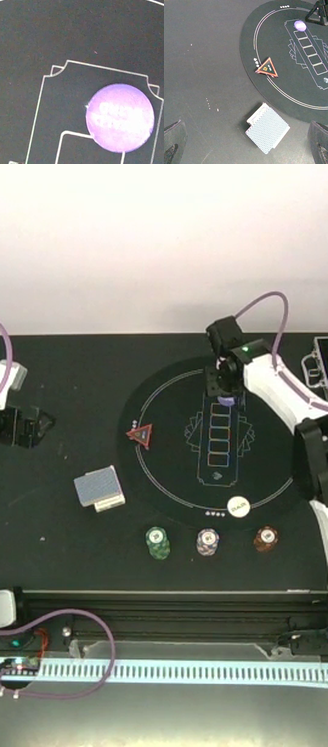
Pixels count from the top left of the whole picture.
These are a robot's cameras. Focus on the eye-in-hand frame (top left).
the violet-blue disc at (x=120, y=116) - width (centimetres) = 4.7
